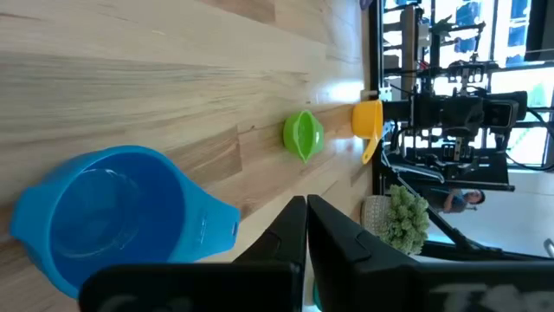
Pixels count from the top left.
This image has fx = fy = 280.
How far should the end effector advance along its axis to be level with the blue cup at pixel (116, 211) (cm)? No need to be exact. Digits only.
3
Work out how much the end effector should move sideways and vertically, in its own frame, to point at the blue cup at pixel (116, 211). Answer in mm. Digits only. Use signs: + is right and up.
-97, -21
